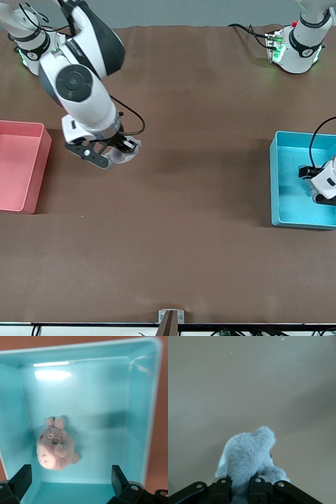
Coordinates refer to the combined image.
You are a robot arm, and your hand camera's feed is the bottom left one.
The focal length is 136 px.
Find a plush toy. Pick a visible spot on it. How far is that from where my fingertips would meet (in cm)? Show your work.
Where the fingertips would meet: at (71, 472), depth ≈ 16.4 cm
Plush toy: at (55, 447), depth ≈ 25.1 cm
Forward = object depth - fingertip depth = 25.1 - 16.4 = 8.7 cm
Right of the fingertips ≈ -3.5 cm
Down from the fingertips ≈ -1.5 cm
Straight-line distance = √(forward² + right² + down²) = √(8.7² + (-3.5)² + (-1.5)²) = 9.5 cm
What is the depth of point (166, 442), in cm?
29.8
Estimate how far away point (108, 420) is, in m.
0.291
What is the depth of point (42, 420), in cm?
30.6
